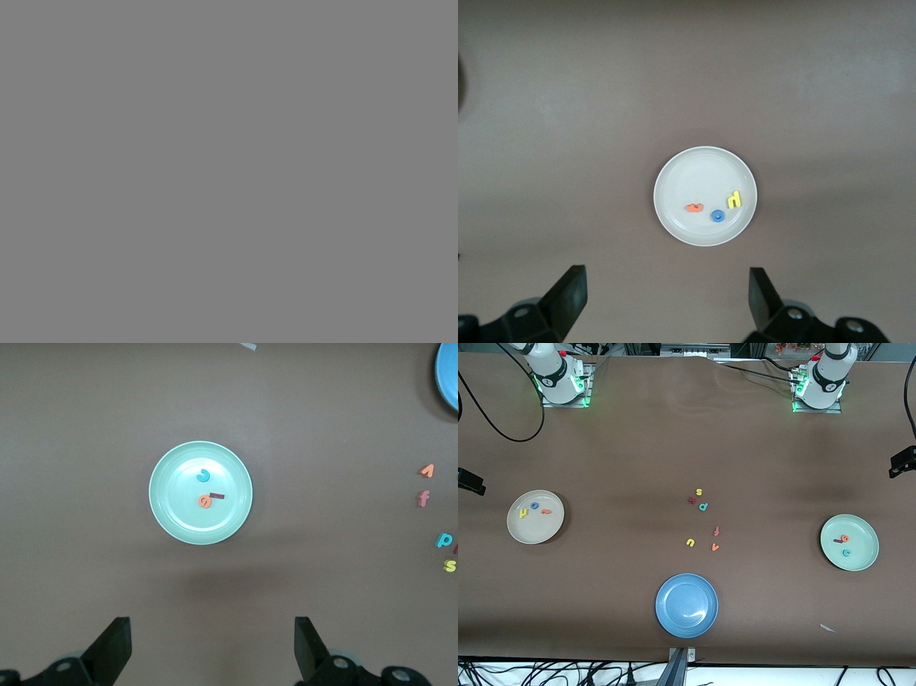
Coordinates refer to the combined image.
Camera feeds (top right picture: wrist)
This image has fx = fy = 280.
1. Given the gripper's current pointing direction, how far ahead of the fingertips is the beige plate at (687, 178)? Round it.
38cm
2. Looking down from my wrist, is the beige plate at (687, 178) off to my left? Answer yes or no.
no
